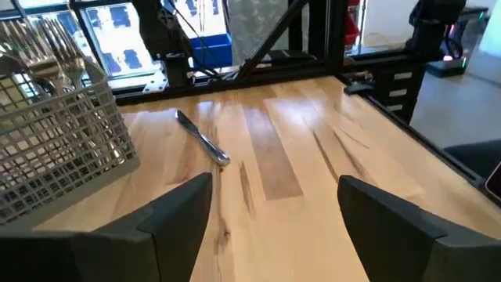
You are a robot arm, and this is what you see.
How far in front of the tool tip does the basket at <68, 153> sit along the gripper's pointing direction, ignoring sideways offset in centimetres? -> Approx. 18.0 centimeters.
How far in front of the tool tip does the knife sit along the gripper's pointing direction, ignoring sideways offset in centimetres? -> Approx. 24.8 centimeters.
Relative to the hand, does the knife fall on the left or right? -> Left.
Which direction and how far sideways to align the fingertips with the basket at <68, 153> in centimetres? -> 23.0 centimeters left.
